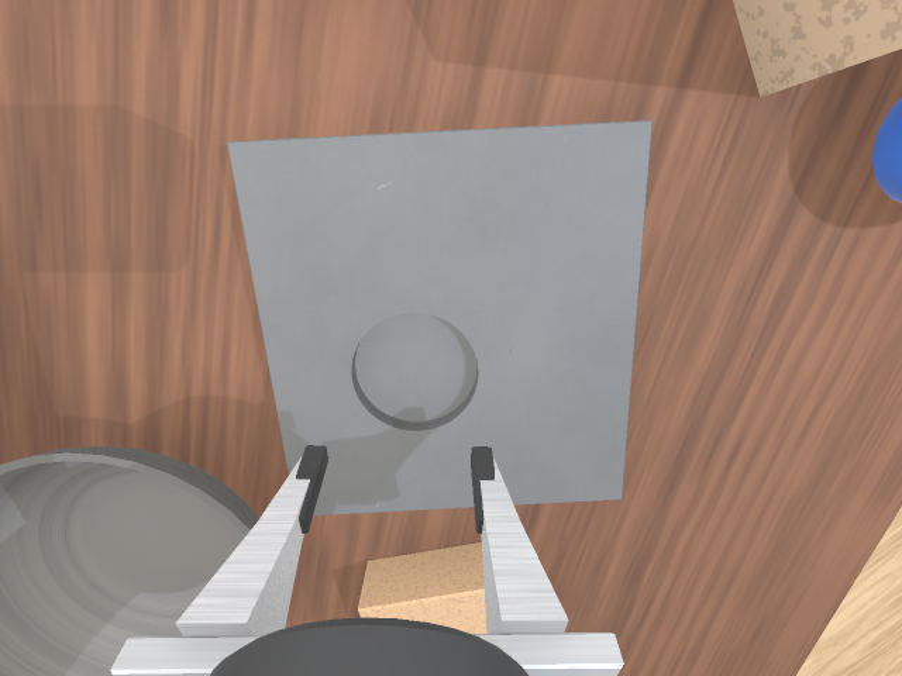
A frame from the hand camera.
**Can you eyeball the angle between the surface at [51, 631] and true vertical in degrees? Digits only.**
40

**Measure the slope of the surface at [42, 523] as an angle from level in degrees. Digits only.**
38

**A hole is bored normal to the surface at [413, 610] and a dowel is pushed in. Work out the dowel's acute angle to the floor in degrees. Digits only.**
89

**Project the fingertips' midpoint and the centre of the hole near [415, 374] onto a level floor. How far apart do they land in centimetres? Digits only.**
1.6

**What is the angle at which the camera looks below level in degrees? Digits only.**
73

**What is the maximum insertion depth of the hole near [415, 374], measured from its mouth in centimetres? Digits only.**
0.7

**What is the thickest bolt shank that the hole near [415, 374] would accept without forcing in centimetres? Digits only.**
4.7

